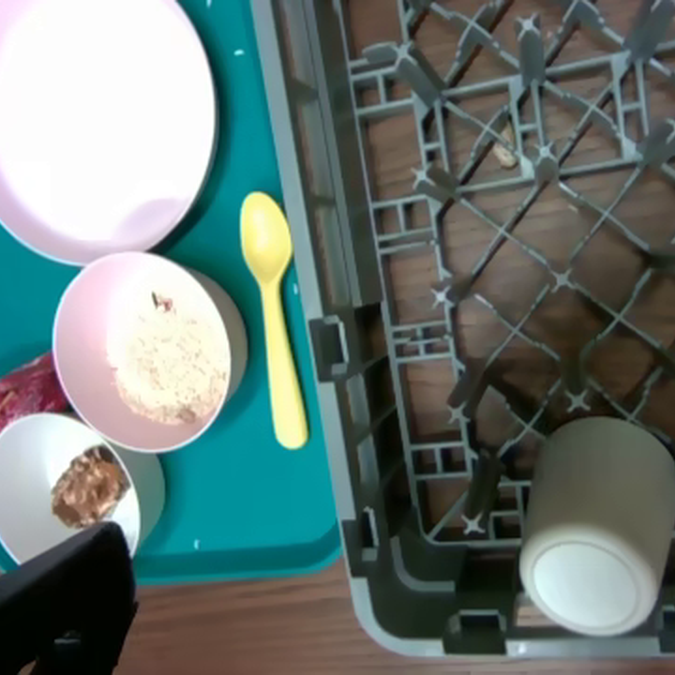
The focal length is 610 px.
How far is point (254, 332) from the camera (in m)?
0.389
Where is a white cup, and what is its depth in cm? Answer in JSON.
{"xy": [604, 484], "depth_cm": 26.9}
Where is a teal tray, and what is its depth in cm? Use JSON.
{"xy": [246, 527], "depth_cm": 41.3}
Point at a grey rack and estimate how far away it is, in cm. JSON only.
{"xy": [525, 300], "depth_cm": 34.2}
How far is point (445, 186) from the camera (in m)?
0.297
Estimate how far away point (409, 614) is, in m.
0.301
